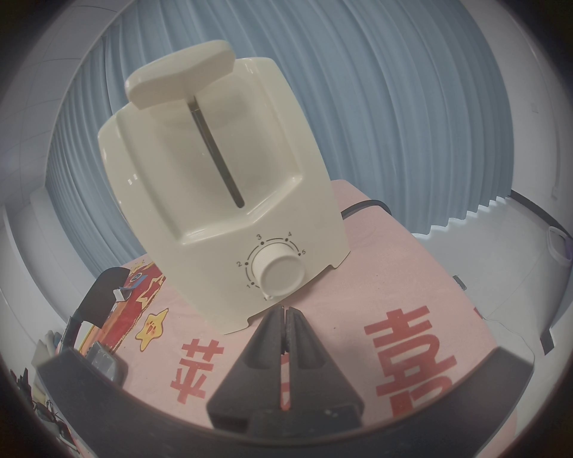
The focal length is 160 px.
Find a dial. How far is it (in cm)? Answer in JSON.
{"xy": [279, 273], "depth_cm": 8.4}
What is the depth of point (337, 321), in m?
0.087
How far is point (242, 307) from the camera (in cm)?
9.6
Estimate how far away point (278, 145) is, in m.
0.080
